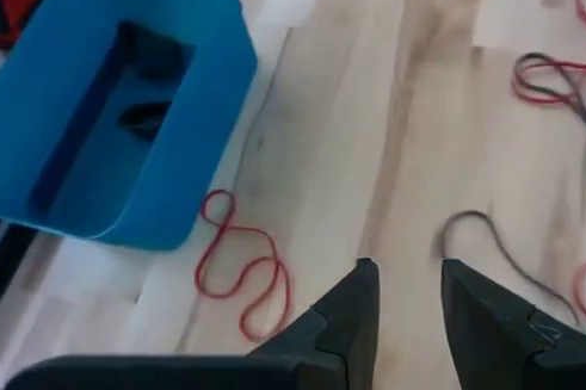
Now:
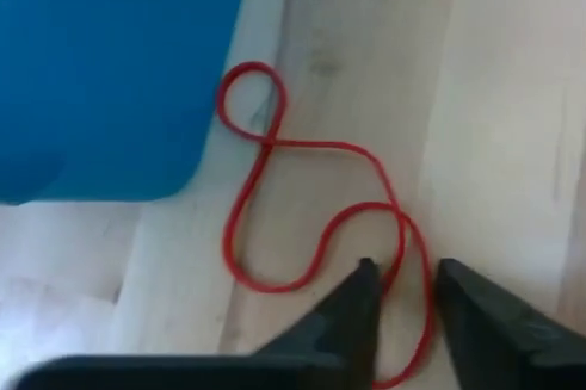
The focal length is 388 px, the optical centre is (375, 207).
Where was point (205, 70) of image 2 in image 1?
[200, 194]
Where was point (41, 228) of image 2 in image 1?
[109, 260]
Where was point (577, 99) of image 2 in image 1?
[349, 214]
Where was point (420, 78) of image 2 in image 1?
[290, 202]
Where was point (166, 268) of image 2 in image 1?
[168, 280]
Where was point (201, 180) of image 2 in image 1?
[190, 241]
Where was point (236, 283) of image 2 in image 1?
[200, 287]
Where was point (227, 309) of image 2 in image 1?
[194, 299]
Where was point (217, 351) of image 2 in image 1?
[187, 318]
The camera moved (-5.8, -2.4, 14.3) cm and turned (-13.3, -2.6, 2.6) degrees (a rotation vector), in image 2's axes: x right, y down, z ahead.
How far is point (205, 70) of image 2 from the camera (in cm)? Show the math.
Same point in image 1: (200, 194)
Lens distortion: small
With the camera's turn undone = (200, 194) rotated by (13.3, 2.6, -2.6) degrees = (213, 110)
Disparity in y = 110 - 70 = 40 px
Pixels from centre = 110 - 207 = -97 px
Depth = (focal length · move down - pixels from centre · move ahead) / disparity = (388 · (-2.4) - (-97) · 14.3) / 40 = (-931.2 - (-1387.1)) / 40 = 455.9 / 40 = 11.4 cm
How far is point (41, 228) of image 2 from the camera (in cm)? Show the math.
Same point in image 1: (109, 260)
Lens distortion: small
With the camera's turn undone = (109, 260) rotated by (13.3, 2.6, -2.6) degrees = (137, 180)
Disparity in x = 137 - 41 = 96 px
Pixels from centre = 137 - 375 = -238 px
Depth = (focal length · move right - pixels from centre · move ahead) / disparity = (388 · (-5.8) - (-238) · 14.3) / 96 = (-2250.4 - (-3403.4)) / 96 = 1153 / 96 = 12.0 cm
